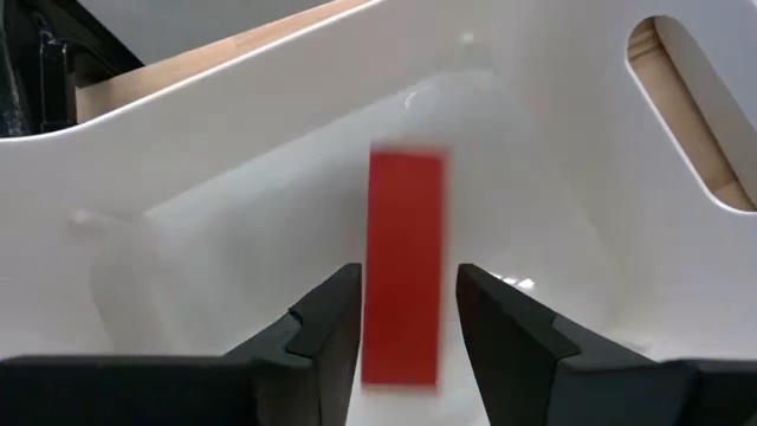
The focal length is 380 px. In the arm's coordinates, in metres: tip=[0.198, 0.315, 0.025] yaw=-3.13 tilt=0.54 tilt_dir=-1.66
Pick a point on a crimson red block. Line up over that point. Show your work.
Crimson red block: at (406, 266)
Going straight down, the gripper lands at: (416, 283)
Error right in the image: about -0.003 m
Error up in the image: about 0.004 m
Image right, in the arm's axes = (cos(yaw), sin(yaw)) = (cos(-3.13), sin(-3.13)) = (-1.000, -0.012)
Image up, in the arm's axes = (-sin(yaw), cos(yaw)) = (0.012, -1.000)
Move = error right * image right + error up * image up = -0.003 * (-1.000, -0.012) + 0.004 * (0.012, -1.000) = (0.003, -0.004) m
Goal = tip + move = (0.198, 0.315) + (0.003, -0.004) = (0.201, 0.311) m
Length of the move = sqrt(0.003^2 + (-0.004)^2) = 0.005 m
Lined up before the move (within 0.02 m)? 0.005 < 0.02, so yes
